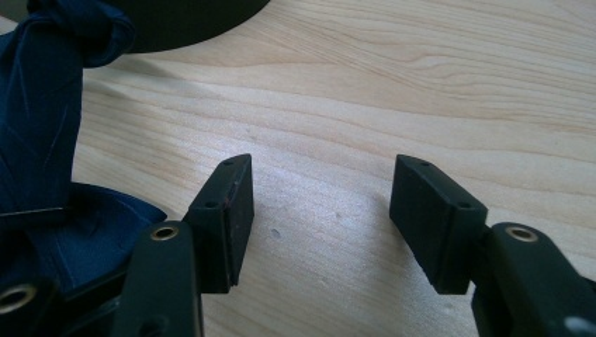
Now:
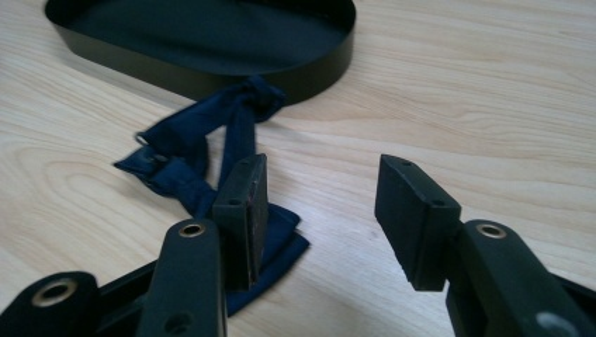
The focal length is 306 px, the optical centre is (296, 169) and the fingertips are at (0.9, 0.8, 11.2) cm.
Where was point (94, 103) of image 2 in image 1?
out of view
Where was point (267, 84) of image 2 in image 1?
[96, 1]
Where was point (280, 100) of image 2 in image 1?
[124, 29]
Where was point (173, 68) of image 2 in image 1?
out of view
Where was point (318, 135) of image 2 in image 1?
[219, 87]
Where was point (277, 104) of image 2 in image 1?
[121, 36]
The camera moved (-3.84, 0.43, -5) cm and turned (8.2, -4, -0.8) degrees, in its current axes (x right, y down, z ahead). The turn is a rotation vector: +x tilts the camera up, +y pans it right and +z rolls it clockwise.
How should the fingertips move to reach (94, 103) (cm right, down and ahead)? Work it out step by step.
Match in image 1: out of view, so can't triangulate
Depth ≈ 22.8 cm
Right of the camera ≈ -15.2 cm
Down from the camera ≈ -5.0 cm
From the fingertips = (right, down, depth) - fingertips = (-15.2, -5.0, 22.8) - (0.9, 0.8, 11.2) = (-16.1, -5.8, 11.6) cm
Would closing now pinch that exact spot? no
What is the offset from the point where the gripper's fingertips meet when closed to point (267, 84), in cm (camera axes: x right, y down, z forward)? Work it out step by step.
Match in image 1: (96, 1)
Lens distortion: small
With the camera's turn undone = (96, 1) rotated by (-8.2, 4, 0.8) degrees = (138, 57)
Shift in x = 138 - 267 = -129 px
Pixels from centre = 138 - 296 = -158 px
Depth = (focal length · move right - pixels from centre · move ahead) / shift = (306 · (-3.84) - (-158) · (-5)) / (-129) = (-1175.04 - 790) / (-129) = -1965.04 / (-129) = 15.2 cm
Right of the camera = (x - centre x) · depth / focal length = (267 - 296) · 15.2 / 306 = -1.4 cm
Down from the camera = (y - centre y) · depth / focal length = (84 - 169) · 15.2 / 306 = -4.2 cm
From the fingertips = (right, down, depth) - fingertips = (-1.4, -4.2, 15.2) - (0.9, 0.8, 11.2) = (-2.3, -5.0, 4.0) cm
Would closing now pinch that exact spot? no
